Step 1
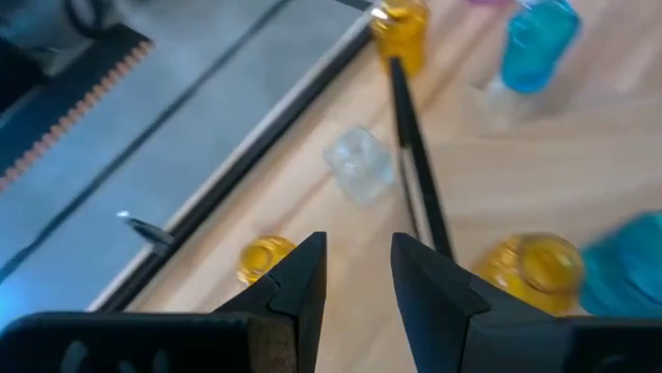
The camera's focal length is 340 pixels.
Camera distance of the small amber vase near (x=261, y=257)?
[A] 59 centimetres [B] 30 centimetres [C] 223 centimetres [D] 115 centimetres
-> [B] 30 centimetres
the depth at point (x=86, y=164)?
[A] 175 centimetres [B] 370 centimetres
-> [A] 175 centimetres
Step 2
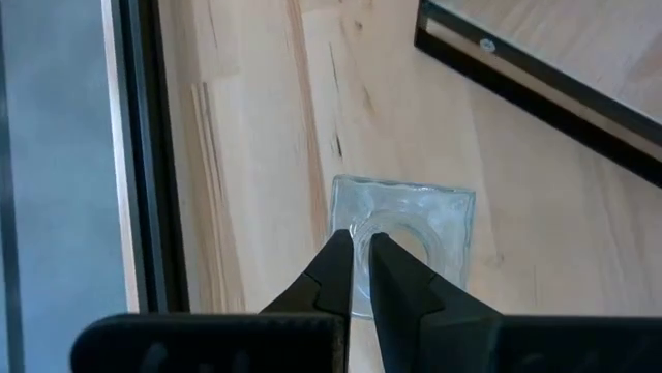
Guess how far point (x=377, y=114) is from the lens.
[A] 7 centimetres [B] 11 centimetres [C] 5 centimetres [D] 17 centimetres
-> [D] 17 centimetres
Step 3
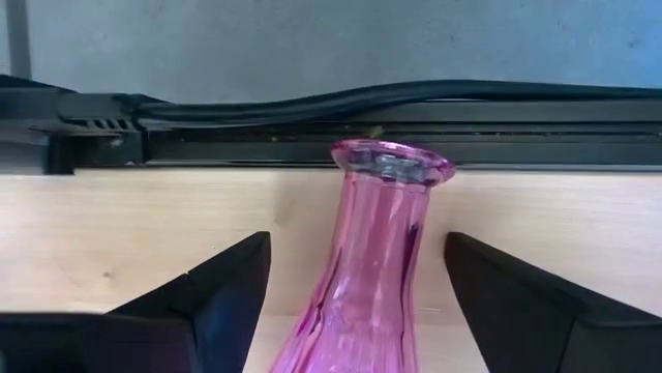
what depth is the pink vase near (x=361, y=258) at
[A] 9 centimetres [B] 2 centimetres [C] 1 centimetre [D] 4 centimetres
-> [A] 9 centimetres
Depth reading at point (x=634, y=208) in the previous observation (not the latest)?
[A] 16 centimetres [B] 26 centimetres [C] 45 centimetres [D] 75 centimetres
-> [A] 16 centimetres
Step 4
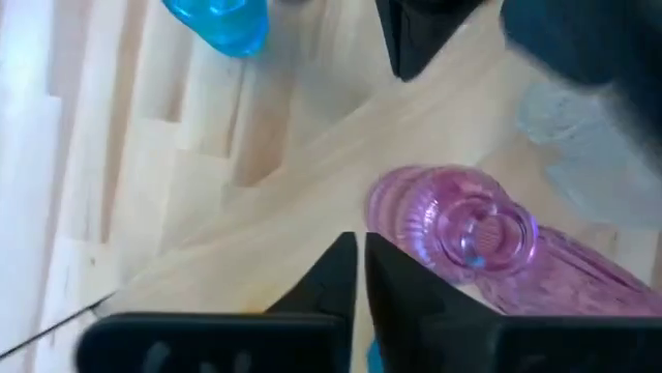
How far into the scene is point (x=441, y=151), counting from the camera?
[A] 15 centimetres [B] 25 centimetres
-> [B] 25 centimetres
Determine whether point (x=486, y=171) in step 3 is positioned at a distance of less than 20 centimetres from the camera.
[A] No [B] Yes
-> [B] Yes
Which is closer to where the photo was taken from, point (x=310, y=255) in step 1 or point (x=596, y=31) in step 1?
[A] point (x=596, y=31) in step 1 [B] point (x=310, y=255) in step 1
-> [B] point (x=310, y=255) in step 1
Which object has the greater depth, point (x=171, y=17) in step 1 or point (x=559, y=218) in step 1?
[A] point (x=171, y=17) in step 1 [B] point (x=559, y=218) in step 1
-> [A] point (x=171, y=17) in step 1
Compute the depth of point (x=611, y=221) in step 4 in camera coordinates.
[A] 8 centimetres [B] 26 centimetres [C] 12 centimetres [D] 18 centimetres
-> [B] 26 centimetres
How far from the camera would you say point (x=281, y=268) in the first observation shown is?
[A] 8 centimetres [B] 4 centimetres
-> [A] 8 centimetres
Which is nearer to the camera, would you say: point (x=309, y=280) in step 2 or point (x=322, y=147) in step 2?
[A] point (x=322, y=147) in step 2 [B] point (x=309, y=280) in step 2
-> [B] point (x=309, y=280) in step 2
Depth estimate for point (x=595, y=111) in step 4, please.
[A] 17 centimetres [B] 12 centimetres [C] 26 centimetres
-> [C] 26 centimetres
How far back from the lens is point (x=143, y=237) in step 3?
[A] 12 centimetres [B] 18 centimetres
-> [A] 12 centimetres
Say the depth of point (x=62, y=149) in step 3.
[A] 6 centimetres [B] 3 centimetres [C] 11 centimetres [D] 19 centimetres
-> [C] 11 centimetres
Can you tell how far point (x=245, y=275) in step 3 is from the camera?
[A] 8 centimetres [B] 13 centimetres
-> [A] 8 centimetres
